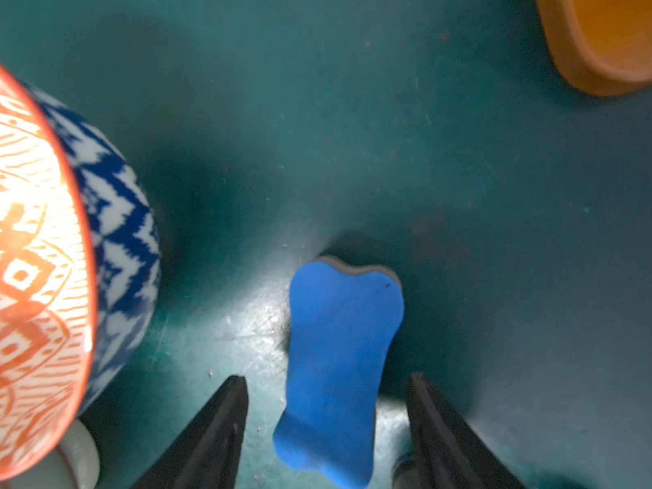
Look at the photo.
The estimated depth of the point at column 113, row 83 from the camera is 123 mm.
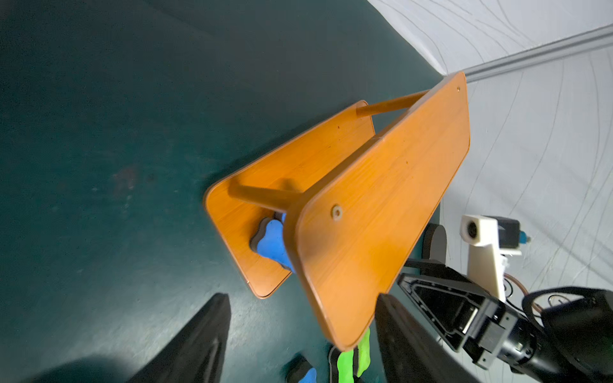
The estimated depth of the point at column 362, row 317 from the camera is 131 mm.
